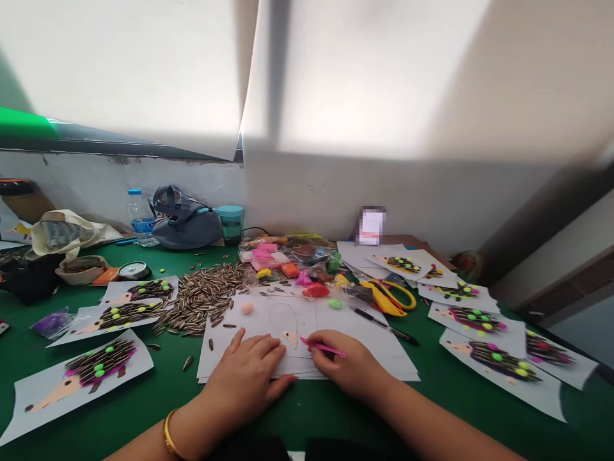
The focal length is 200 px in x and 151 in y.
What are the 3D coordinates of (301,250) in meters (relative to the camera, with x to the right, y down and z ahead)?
(-0.017, 0.080, 0.600)

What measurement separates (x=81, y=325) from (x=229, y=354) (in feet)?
0.999

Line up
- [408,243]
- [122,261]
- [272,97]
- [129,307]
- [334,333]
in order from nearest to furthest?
[334,333] → [129,307] → [272,97] → [122,261] → [408,243]

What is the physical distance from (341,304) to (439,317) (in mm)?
214

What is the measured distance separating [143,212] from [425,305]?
0.818 m

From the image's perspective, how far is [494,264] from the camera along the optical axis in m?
0.880

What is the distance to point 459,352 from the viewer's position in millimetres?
401

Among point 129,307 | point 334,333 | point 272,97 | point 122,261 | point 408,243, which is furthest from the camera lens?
point 408,243

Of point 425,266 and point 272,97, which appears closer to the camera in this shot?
point 272,97

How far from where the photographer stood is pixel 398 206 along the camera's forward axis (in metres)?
0.734

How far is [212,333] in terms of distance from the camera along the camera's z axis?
1.156ft

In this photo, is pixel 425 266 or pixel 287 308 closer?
pixel 287 308

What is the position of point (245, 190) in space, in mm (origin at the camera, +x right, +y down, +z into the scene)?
(-194, -164, 625)

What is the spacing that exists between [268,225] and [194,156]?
345 mm

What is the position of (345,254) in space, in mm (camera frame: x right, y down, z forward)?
(116, 100, 657)

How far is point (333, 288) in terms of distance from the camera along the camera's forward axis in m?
0.487

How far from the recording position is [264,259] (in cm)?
52.6

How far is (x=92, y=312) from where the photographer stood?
1.152 feet

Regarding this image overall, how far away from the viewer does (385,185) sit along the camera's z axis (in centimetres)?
67.5

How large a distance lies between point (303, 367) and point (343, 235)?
1.774 ft

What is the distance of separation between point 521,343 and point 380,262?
12.24 inches

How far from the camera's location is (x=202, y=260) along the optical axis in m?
0.554

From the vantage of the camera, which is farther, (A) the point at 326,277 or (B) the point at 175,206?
(B) the point at 175,206
